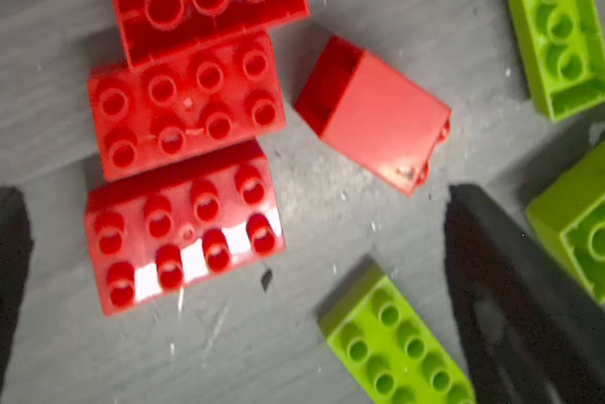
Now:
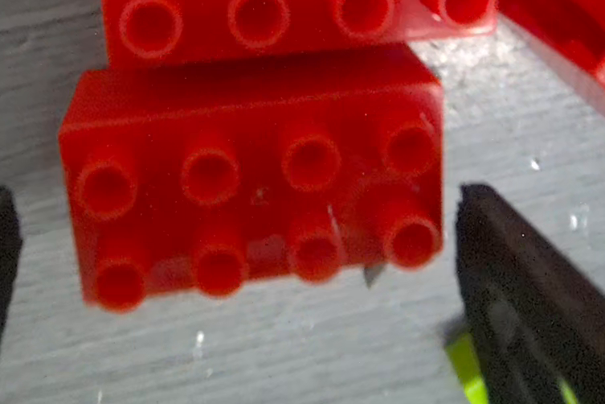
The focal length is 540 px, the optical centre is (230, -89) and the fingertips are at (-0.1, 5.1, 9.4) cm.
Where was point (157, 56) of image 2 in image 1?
[128, 170]
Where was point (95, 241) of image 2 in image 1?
[106, 273]
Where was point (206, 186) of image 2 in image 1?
[159, 231]
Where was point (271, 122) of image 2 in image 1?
[186, 192]
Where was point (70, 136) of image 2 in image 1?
[88, 219]
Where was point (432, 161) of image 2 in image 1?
[266, 196]
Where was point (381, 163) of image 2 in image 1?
[243, 203]
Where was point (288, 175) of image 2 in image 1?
[198, 217]
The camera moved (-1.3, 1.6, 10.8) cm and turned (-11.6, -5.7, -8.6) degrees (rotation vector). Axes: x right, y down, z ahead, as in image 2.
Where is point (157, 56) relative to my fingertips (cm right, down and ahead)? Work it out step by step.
Same point in image 1: (128, 170)
Lens distortion: small, but non-square pixels can throw off triangulation
Depth ≈ 8.1 cm
Right of the camera ≈ -1.1 cm
Down from the camera ≈ 2.0 cm
From the fingertips = (right, down, depth) − fingertips = (-1.1, 2.0, 8.1) − (-0.1, 5.1, 9.4) = (-1.0, -3.1, -1.3) cm
Between the fingers? no
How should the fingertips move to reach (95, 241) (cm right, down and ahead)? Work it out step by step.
Same point in image 1: (106, 273)
Lens distortion: small, but non-square pixels can throw off triangulation
Depth ≈ 8.9 cm
Right of the camera ≈ -2.2 cm
Down from the camera ≈ 5.1 cm
From the fingertips = (right, down, depth) − fingertips = (-2.2, 5.1, 8.9) − (-0.1, 5.1, 9.4) = (-2.1, 0.0, -0.5) cm
Between the fingers? maybe
